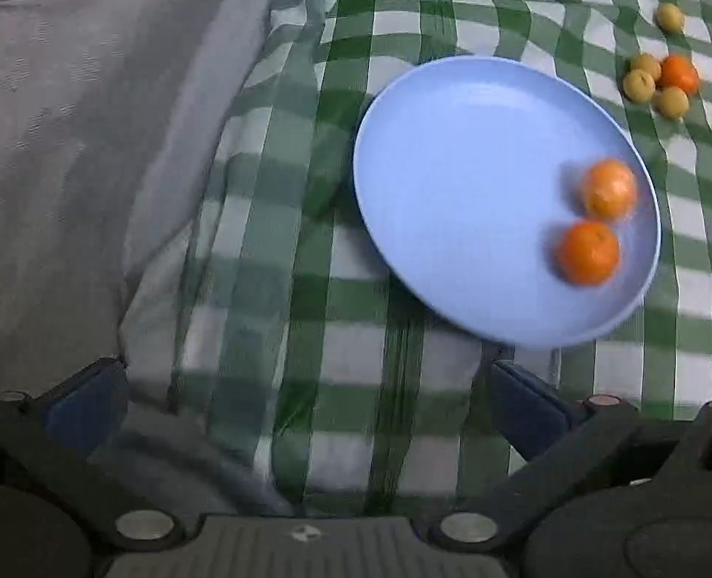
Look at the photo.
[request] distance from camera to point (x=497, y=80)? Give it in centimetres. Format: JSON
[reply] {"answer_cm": 34.7}
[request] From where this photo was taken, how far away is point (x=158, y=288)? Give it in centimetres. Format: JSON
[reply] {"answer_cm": 26.6}
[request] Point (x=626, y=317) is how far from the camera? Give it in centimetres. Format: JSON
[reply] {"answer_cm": 30.8}
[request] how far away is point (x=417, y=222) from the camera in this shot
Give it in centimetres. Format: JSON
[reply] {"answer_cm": 30.9}
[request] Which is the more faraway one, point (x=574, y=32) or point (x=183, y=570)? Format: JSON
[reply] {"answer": "point (x=574, y=32)"}
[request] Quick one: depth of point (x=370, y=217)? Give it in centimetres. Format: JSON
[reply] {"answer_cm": 29.1}
